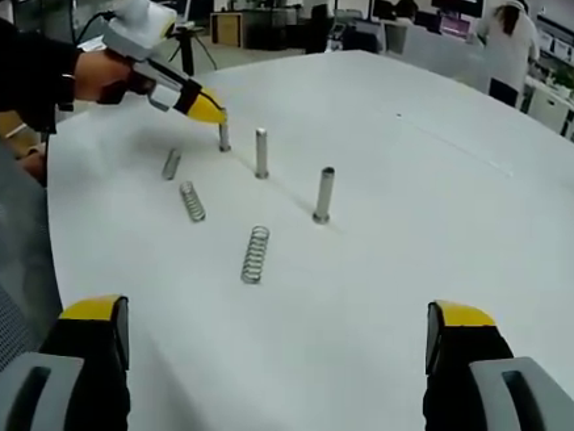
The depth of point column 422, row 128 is 454 mm.
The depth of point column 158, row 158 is 344 mm.
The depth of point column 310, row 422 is 141 mm.
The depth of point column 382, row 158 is 367 mm.
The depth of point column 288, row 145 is 379 mm.
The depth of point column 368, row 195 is 306 mm.
